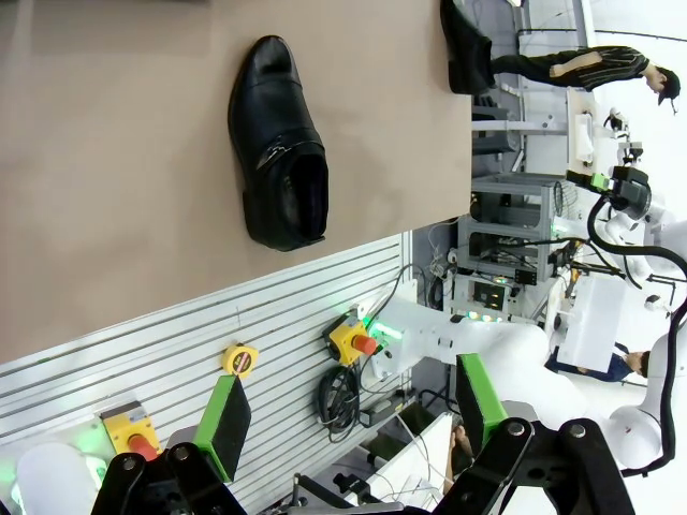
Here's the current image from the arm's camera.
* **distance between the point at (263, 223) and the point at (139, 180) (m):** 0.155
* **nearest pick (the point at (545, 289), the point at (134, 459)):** point at (134, 459)
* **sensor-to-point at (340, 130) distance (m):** 0.583
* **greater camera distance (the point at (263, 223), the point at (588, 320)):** point at (588, 320)
